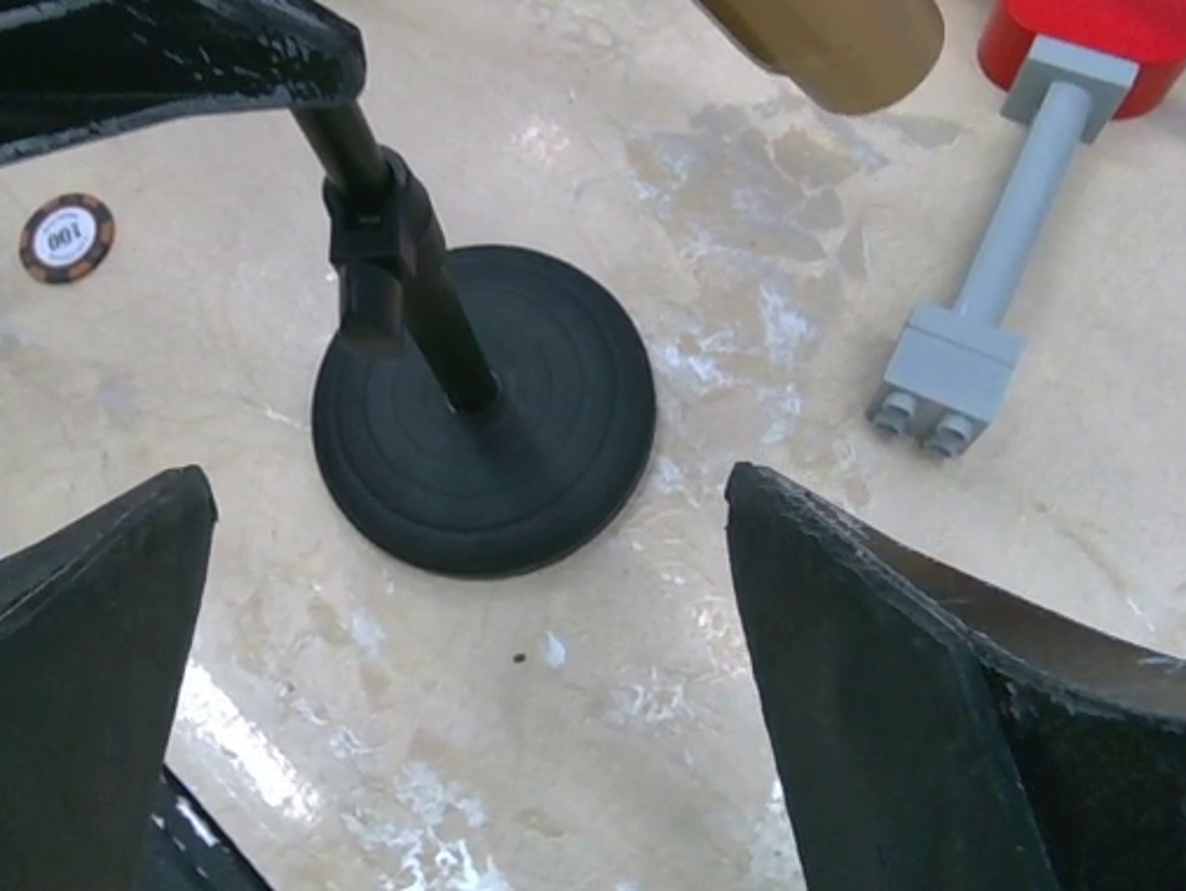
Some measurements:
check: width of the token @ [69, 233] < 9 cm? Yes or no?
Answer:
Yes
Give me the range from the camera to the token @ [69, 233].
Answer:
40.3 cm
